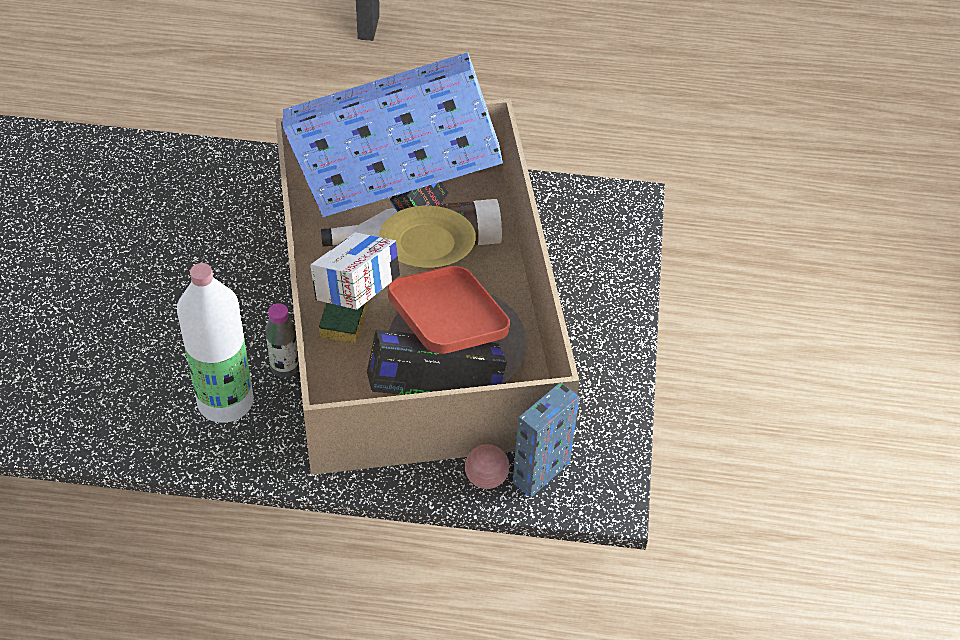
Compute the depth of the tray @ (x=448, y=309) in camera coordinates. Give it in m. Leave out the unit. 2.23
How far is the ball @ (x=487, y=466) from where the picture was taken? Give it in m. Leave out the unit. 2.11
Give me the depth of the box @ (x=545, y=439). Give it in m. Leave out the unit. 2.05
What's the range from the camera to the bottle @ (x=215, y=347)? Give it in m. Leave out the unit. 2.07
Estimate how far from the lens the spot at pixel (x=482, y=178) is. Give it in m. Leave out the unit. 2.56
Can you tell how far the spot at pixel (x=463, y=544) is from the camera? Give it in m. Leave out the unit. 2.87
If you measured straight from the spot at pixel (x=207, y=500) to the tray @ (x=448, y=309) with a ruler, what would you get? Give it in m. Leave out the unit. 0.93
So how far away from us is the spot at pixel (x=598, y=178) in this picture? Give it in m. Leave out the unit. 2.57
